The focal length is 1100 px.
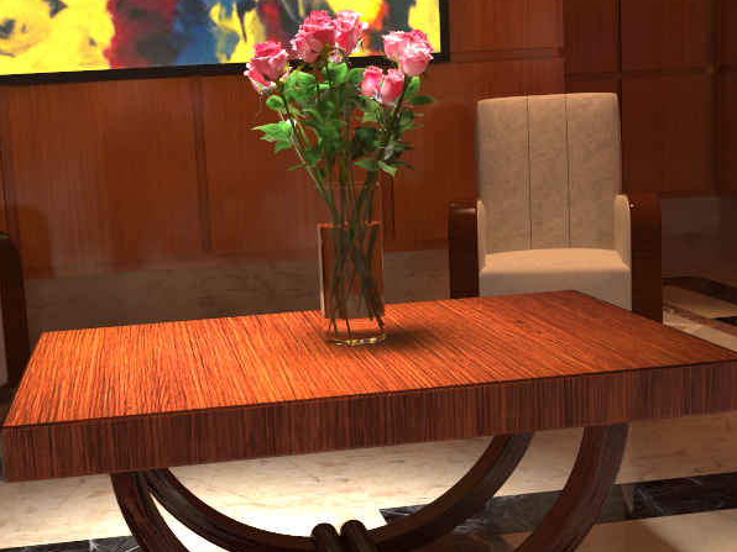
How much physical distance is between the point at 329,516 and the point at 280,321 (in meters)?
0.61

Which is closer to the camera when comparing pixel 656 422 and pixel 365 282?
pixel 365 282

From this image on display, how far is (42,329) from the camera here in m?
4.57

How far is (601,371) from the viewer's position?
173 centimetres

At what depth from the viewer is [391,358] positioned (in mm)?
1871

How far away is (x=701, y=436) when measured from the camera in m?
3.13

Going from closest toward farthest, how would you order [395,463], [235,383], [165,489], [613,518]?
[235,383] < [165,489] < [613,518] < [395,463]

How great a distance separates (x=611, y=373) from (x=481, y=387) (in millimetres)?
208

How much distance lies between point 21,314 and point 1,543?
4.86 ft

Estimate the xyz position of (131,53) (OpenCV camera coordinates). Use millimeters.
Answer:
(-963, -905, 4396)

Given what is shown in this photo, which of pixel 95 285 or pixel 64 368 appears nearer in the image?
pixel 64 368

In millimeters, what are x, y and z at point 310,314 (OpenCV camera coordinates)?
(-122, 81, 2306)

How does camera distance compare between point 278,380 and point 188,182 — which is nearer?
point 278,380

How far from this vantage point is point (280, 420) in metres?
1.62

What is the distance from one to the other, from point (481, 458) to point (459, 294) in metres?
1.71

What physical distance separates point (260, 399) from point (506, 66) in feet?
11.2

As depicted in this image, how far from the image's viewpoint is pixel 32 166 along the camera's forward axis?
14.5 ft

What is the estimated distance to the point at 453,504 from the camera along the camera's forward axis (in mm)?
2249

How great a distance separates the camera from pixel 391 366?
5.96ft

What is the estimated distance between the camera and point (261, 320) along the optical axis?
7.42 feet

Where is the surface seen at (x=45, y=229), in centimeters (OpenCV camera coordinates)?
(-135, -20, 448)

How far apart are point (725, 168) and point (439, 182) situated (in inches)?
128

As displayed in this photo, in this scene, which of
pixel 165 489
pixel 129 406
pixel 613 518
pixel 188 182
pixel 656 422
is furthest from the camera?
pixel 188 182
